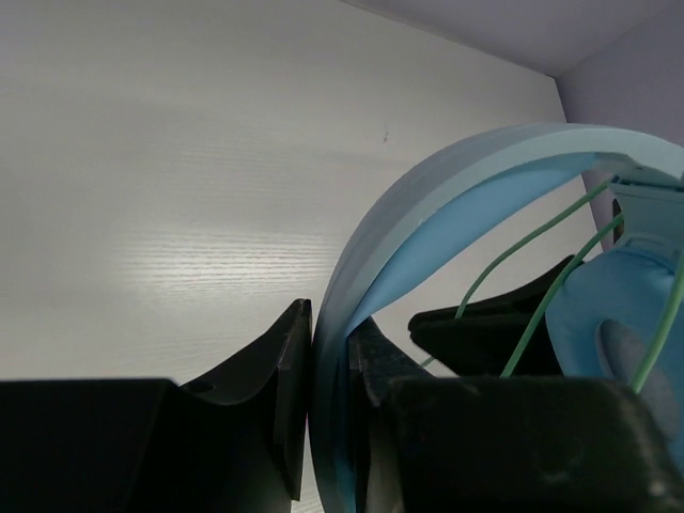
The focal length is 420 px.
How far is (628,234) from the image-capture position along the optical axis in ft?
0.53

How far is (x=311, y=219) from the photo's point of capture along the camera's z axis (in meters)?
0.43

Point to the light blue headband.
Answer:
(449, 182)

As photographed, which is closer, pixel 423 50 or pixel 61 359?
pixel 61 359

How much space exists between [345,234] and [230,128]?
0.16 meters

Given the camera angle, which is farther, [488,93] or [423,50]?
[488,93]

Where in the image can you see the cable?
(547,226)

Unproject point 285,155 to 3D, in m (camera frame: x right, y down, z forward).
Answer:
(-0.061, -0.111, 0.434)

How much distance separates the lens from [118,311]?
1.043 ft

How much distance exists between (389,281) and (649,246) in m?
0.12

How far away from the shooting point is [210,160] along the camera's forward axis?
1.273 ft

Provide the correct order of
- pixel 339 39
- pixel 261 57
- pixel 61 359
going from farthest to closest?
pixel 339 39, pixel 261 57, pixel 61 359

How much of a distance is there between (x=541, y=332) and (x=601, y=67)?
2.377ft

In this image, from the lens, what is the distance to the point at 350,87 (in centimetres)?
50.6

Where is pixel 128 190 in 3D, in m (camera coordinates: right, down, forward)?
(-0.179, -0.059, 0.343)

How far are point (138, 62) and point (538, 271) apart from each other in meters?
0.56

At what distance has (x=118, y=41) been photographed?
37.0cm

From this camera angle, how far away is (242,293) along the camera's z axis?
0.37 meters

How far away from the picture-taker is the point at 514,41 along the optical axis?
0.69m
